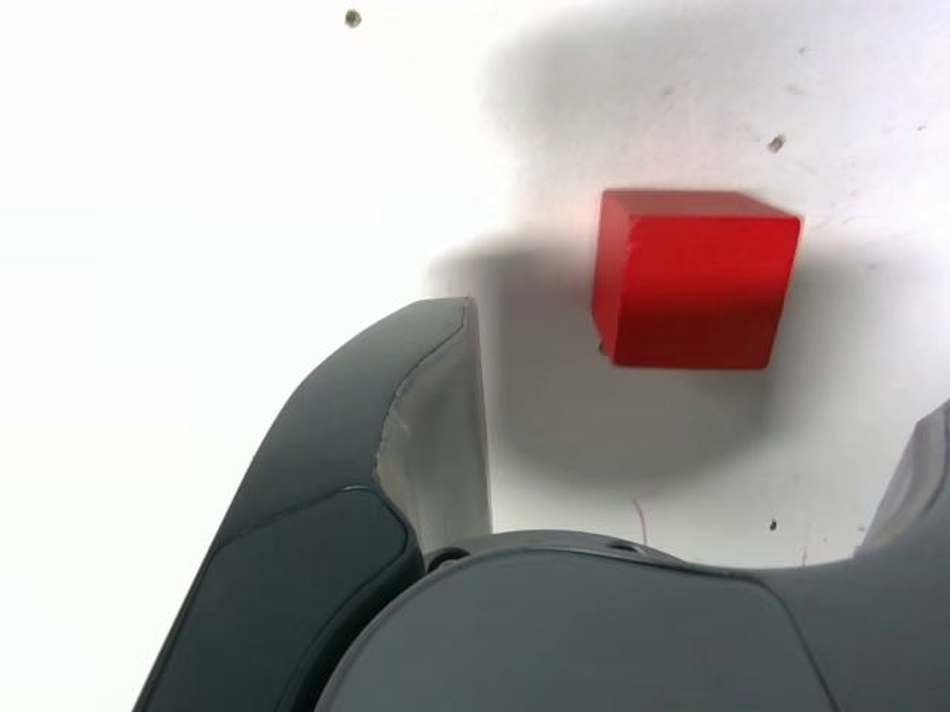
[request] Camera distance of the red cube (centimetres)? Digits only.
[reply] 14.0
[request] Give me the width of the red cube, please. [centimetres] Digits only.
[reply] 5.0
